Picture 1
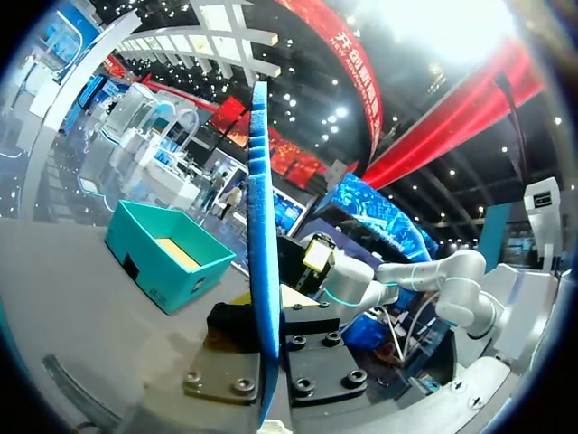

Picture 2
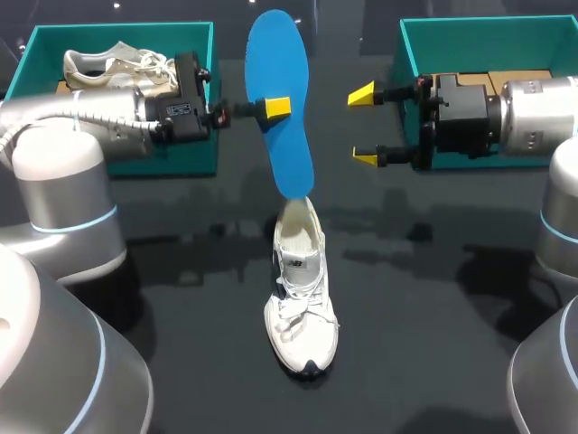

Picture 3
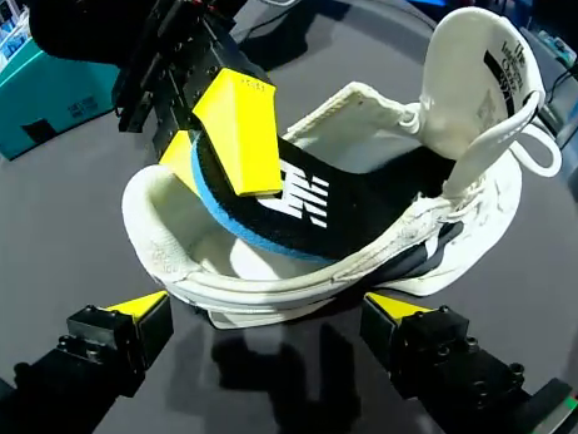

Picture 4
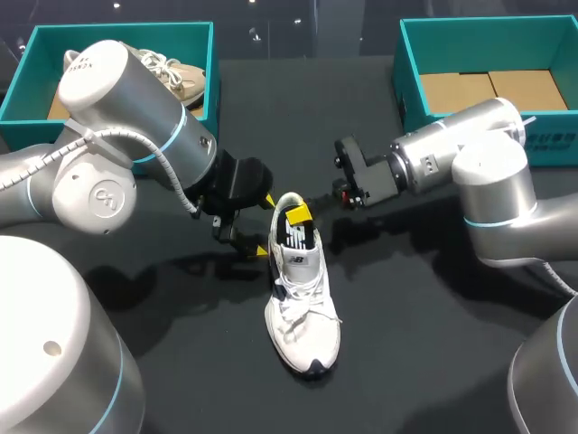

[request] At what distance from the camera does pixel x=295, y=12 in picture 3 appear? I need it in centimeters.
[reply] 38.8cm
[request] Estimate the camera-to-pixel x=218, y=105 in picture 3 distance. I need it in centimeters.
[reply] 7.7cm
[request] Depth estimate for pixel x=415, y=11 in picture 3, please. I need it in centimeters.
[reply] 40.4cm
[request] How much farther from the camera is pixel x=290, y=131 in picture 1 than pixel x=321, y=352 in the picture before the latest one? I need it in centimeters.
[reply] 632.1cm
